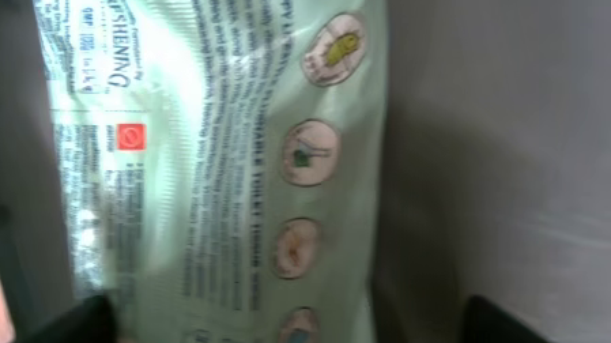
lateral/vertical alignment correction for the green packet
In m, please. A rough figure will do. 0.01 m to the left, 0.06 m up.
